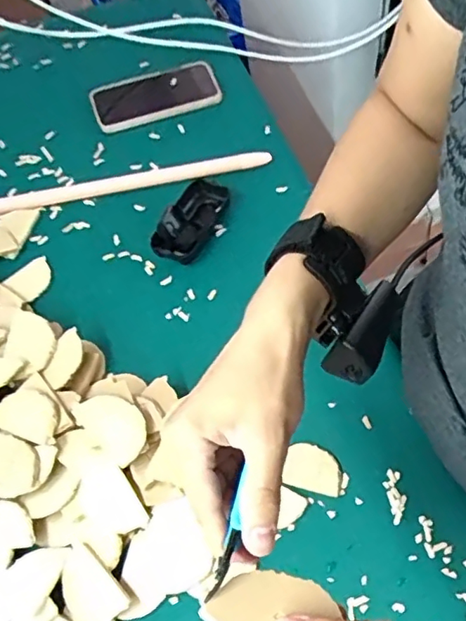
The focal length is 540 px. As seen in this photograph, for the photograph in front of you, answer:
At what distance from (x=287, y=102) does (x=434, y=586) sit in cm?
83.5

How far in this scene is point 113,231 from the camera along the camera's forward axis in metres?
0.68

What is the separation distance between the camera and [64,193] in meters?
0.72

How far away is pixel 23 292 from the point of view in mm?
652

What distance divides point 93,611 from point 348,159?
0.40 m

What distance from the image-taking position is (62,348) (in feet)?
1.83

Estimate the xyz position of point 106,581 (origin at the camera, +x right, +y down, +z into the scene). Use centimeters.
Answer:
(-10.6, 23.2, 45.6)

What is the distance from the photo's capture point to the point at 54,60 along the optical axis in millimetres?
864

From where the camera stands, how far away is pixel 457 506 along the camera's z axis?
438 mm

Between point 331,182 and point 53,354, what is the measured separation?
1.110 ft

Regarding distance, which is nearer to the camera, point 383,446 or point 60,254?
point 383,446

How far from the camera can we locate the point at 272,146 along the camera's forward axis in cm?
70.7

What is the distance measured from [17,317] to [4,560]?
23.1 cm

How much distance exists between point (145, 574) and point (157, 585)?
15 mm

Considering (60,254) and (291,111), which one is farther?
(291,111)

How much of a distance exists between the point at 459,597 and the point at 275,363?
0.976 feet

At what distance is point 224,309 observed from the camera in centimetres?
60.9

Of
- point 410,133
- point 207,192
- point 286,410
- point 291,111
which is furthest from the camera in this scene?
point 291,111

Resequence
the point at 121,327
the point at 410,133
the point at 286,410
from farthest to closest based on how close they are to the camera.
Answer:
the point at 121,327 → the point at 410,133 → the point at 286,410

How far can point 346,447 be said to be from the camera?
19.53 inches

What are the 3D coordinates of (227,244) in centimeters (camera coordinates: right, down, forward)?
(-0.1, -7.0, 65.2)

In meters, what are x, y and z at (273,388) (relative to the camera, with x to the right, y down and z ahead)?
(0.021, 0.040, 0.269)
